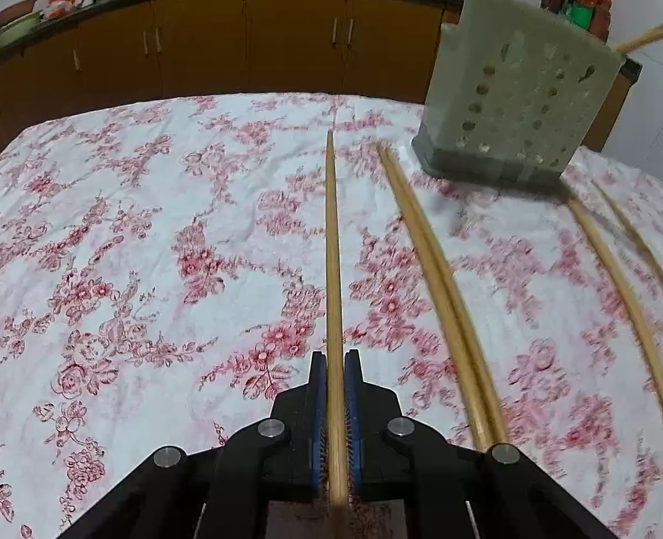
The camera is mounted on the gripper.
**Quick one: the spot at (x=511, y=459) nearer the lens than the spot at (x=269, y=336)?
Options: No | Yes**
Yes

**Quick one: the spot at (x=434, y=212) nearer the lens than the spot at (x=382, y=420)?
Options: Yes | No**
No

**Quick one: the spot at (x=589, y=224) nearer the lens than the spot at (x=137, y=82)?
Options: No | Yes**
Yes

